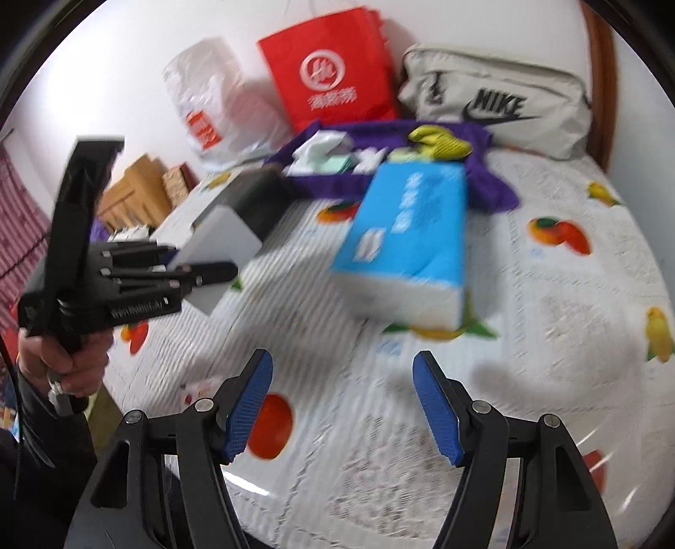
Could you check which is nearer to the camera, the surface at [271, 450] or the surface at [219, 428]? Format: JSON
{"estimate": "surface at [219, 428]"}
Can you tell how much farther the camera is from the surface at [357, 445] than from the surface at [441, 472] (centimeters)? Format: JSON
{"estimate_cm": 2.6}
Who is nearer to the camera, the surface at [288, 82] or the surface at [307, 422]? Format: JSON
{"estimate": "surface at [307, 422]"}
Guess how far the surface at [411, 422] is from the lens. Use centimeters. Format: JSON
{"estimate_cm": 14.7}
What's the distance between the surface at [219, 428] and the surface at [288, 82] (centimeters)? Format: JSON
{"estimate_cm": 57.2}
